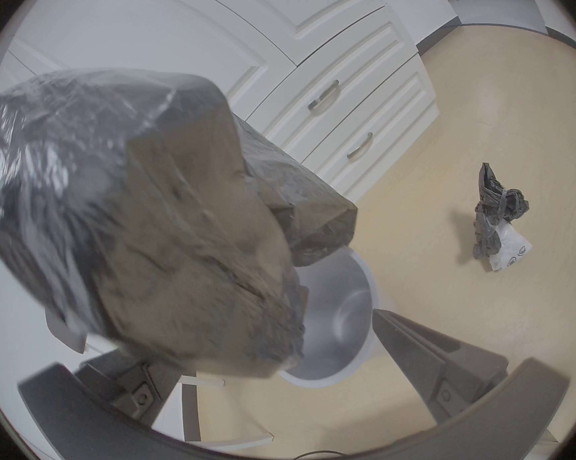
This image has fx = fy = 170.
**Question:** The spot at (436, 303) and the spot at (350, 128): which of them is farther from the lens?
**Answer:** The spot at (350, 128).

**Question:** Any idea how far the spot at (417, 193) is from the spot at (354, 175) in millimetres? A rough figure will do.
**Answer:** 207 mm.

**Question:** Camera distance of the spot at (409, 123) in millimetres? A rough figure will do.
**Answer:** 450 mm.

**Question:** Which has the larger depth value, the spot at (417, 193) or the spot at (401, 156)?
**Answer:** The spot at (401, 156).

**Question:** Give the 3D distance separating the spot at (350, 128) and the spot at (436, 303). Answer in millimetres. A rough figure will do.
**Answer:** 490 mm.

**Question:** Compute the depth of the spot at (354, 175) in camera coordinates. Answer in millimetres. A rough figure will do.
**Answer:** 521 mm.

